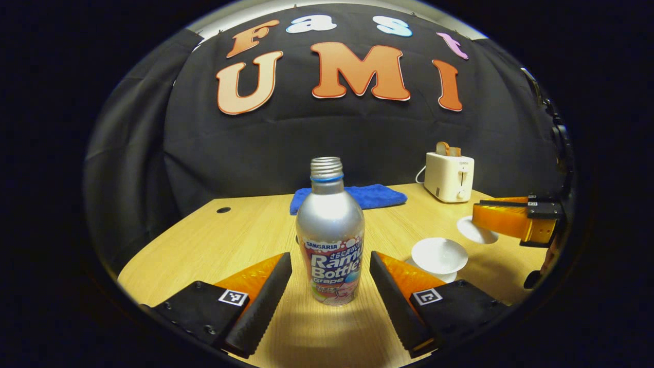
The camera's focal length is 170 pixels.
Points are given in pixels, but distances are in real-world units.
A straight line from the spot at pixel (x=234, y=184) to the spot at pixel (x=304, y=235) would be 590 millimetres long.
By my estimate, the spot at pixel (x=304, y=235) is 123 millimetres from the camera.
Comparing the spot at pixel (x=234, y=184) with the spot at pixel (x=271, y=270), the object at greater depth is the spot at pixel (x=234, y=184).
Seen from the camera, the spot at pixel (x=392, y=88) lies at a depth of 470 millimetres.
The spot at pixel (x=344, y=86) is at a depth of 470 millimetres.
The depth at the spot at pixel (x=323, y=88) is 472 millimetres.
